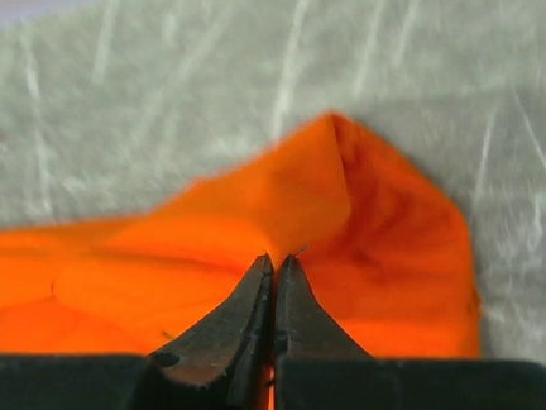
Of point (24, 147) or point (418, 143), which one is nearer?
point (418, 143)

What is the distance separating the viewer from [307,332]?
8.8 centimetres

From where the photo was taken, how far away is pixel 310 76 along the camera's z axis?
0.886 ft

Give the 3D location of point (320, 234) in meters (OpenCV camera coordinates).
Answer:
(0.021, 0.013, 0.219)

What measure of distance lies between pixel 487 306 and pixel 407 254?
4.5cm

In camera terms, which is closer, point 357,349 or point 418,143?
point 357,349

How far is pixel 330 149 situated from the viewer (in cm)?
23.1

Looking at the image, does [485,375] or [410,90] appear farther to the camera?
[410,90]

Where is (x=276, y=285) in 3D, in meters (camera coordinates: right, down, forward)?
(0.001, 0.019, 0.119)

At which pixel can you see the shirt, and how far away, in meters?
[262, 223], 0.219 meters

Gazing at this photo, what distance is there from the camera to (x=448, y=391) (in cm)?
3.1

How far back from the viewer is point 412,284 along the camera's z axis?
226mm

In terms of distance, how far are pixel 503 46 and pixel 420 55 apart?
0.126ft

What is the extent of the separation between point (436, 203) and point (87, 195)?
9.49 inches

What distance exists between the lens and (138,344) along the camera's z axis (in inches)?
11.97

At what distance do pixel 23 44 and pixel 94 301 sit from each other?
0.22 m

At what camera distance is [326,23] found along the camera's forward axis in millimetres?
265

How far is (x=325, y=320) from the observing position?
3.69 inches
